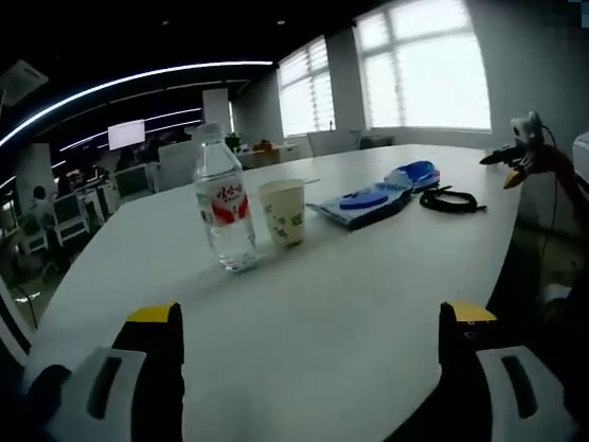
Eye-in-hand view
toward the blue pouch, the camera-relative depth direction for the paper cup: farther
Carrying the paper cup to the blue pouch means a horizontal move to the right in the frame.
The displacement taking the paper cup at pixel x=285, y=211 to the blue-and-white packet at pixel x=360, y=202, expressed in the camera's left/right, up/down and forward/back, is 5 inches to the right, 0 inches up and 4 inches forward.
